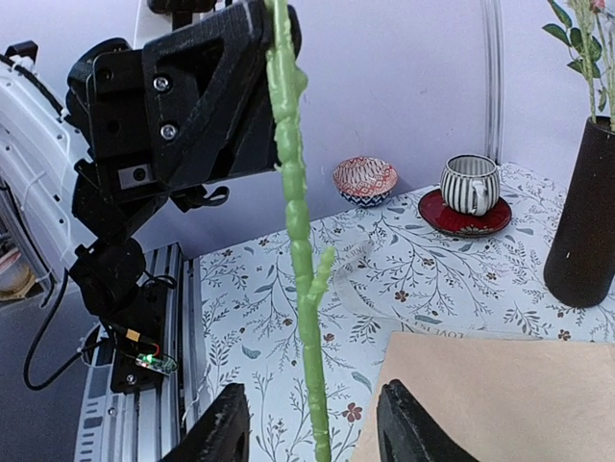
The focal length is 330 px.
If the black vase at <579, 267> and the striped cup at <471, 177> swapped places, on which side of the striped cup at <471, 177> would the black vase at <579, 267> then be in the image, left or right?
left
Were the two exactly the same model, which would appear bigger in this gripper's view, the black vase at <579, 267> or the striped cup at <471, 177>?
the black vase
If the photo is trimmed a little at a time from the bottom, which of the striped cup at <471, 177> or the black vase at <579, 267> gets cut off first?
the black vase
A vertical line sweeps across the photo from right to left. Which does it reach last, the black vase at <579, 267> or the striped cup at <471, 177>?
the striped cup
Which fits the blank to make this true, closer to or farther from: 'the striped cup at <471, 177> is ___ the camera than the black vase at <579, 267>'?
farther from
